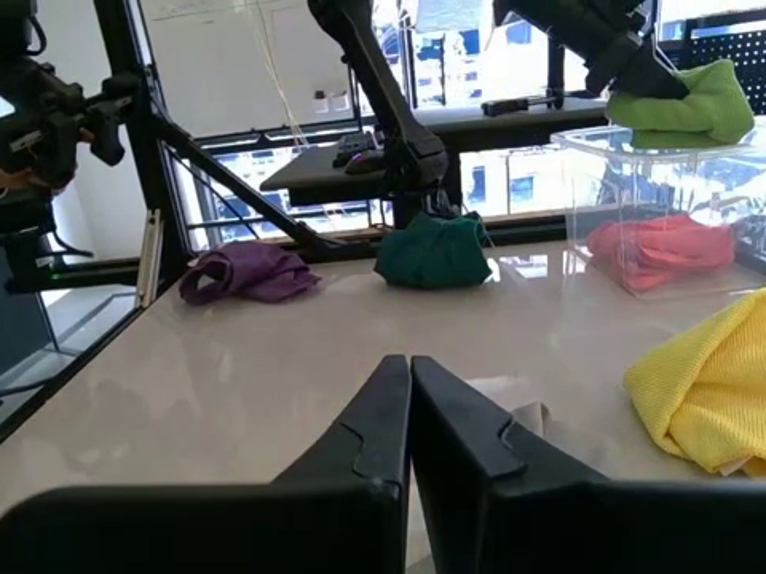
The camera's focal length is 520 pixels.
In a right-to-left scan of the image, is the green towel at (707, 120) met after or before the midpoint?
before

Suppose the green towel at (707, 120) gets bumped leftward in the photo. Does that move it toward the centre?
yes

